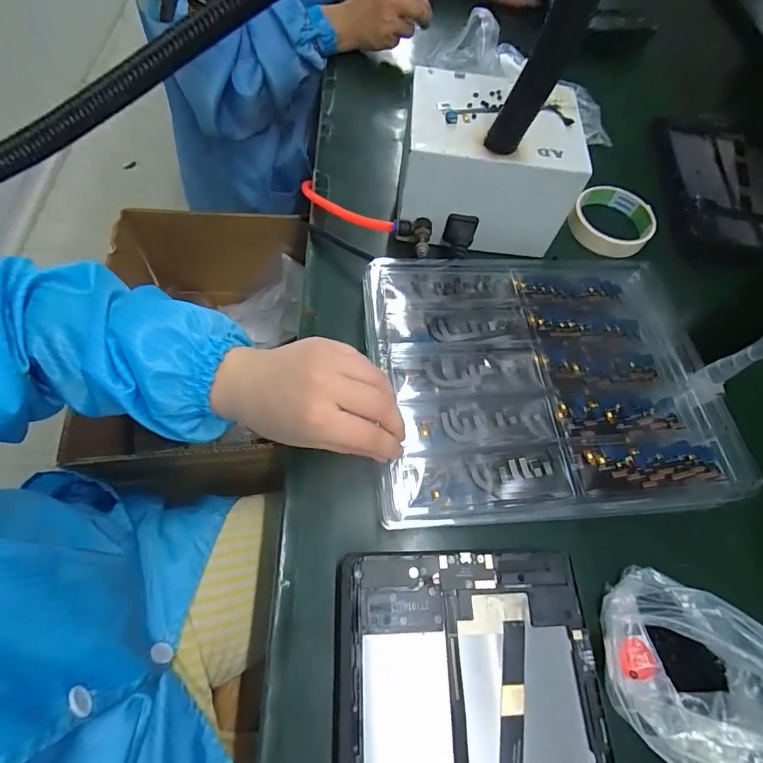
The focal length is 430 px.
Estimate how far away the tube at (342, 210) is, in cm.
44.7
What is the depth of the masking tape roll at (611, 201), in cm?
47.8
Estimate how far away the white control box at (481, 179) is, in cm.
42.2
